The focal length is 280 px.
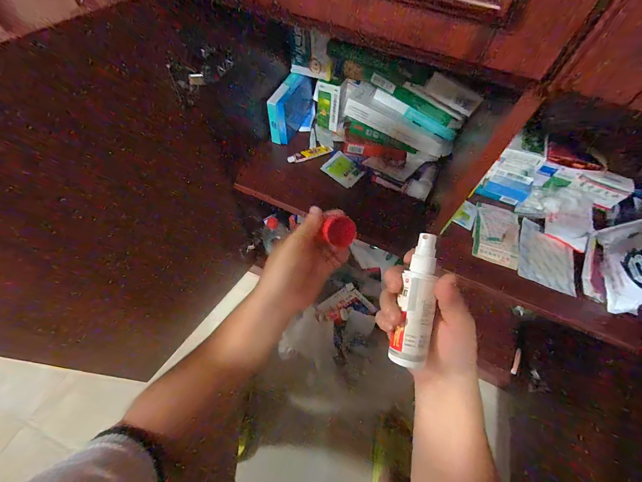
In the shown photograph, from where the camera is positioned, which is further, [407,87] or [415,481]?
[407,87]

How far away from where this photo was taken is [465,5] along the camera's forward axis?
0.453m

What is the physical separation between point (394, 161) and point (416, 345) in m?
0.448

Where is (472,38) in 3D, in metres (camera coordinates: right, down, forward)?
(0.256, -0.343, 0.470)

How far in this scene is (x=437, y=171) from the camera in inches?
22.21

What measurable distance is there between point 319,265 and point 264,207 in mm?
360

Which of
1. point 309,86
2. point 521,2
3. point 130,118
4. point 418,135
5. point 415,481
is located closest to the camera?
point 415,481

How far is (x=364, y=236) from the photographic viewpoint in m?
0.645

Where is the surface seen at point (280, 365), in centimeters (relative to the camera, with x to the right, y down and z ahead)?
(-10.3, 31.1, 69.5)

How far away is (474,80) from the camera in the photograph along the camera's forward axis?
0.491 metres

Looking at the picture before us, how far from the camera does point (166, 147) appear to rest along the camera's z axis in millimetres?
426

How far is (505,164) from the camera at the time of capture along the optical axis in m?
0.546

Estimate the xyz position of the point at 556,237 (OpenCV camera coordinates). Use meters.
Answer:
(0.464, -0.007, 0.548)

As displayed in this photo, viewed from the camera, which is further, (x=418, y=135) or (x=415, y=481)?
(x=418, y=135)

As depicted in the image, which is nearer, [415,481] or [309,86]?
[415,481]

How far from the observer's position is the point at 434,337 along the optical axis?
0.252 meters

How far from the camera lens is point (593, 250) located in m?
0.529

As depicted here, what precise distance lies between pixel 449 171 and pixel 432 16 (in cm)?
26.5

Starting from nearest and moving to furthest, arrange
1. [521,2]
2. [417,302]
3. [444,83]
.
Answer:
1. [417,302]
2. [521,2]
3. [444,83]

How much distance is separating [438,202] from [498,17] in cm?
30.7

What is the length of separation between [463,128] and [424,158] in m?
0.085

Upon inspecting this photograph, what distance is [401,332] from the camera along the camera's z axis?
24.9 cm

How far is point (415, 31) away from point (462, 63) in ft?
0.327
